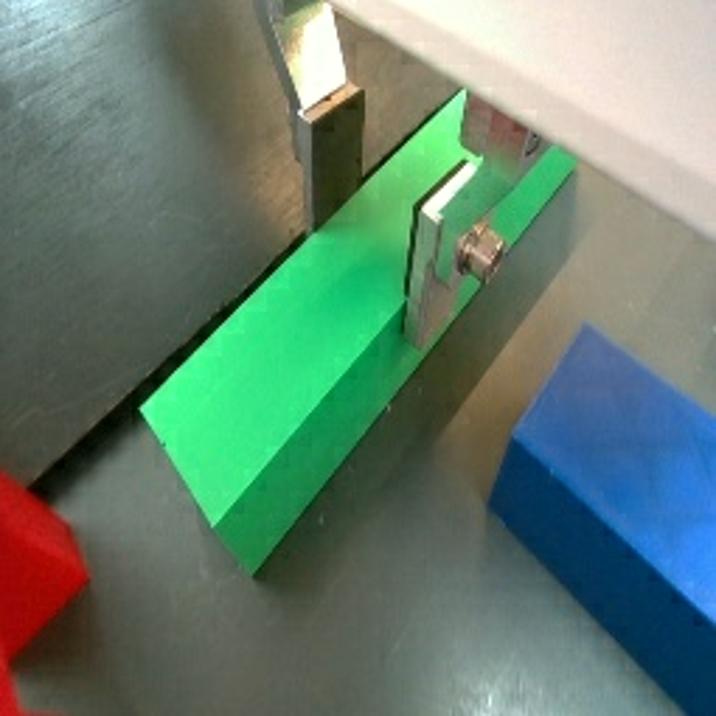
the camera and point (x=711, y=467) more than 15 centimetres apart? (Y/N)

N

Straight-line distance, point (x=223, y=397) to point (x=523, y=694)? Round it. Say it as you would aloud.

ten centimetres

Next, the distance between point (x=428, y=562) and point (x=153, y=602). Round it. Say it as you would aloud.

nine centimetres

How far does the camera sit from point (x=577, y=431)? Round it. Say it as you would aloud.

eleven centimetres

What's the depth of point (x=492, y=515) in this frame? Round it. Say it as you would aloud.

fourteen centimetres

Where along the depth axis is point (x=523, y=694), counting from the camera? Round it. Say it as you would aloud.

twelve centimetres

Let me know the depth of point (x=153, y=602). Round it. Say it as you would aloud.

thirteen centimetres

